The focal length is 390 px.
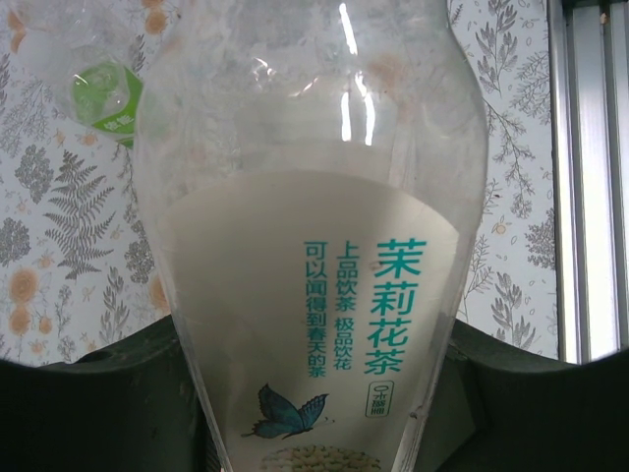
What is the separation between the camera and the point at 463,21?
0.37 meters

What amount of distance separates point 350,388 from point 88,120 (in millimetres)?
364

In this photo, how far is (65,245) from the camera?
0.45 m

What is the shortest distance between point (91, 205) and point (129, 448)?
451mm

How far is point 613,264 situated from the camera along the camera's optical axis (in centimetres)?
32.4

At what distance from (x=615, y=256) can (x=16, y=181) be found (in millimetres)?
654

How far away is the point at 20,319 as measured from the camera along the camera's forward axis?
0.45 metres

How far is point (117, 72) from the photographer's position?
330 millimetres

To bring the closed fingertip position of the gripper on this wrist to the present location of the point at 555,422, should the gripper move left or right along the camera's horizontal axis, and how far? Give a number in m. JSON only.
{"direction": "right", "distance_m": 0.028}

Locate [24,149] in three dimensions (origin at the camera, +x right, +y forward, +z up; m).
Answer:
(-0.362, 0.482, 0.110)

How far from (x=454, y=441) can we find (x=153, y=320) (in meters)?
0.40

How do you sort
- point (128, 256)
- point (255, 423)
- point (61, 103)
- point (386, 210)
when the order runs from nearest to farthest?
point (386, 210), point (255, 423), point (61, 103), point (128, 256)

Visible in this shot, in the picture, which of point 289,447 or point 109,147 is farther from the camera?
point 109,147

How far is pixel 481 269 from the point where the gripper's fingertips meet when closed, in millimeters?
250

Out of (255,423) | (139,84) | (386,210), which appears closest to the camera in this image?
(386,210)

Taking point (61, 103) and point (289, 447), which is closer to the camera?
point (289, 447)

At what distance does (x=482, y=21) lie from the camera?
0.37 meters

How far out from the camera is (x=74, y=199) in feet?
1.50

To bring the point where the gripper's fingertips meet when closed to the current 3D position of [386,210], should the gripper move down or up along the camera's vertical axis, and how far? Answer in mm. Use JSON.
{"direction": "up", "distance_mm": 22}

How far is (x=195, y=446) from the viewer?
0.302 feet

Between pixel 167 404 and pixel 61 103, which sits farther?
pixel 61 103

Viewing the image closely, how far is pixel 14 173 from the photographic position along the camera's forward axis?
48.1 cm

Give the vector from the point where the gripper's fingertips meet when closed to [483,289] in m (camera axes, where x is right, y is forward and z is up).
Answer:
(0.154, 0.195, -0.029)

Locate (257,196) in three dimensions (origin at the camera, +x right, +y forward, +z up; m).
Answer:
(-0.007, 0.053, 0.006)

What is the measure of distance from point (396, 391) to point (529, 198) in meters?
0.33

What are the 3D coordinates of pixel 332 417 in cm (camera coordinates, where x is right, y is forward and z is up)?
(0.4, 7.1, -3.4)

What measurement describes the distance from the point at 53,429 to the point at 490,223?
0.36 metres
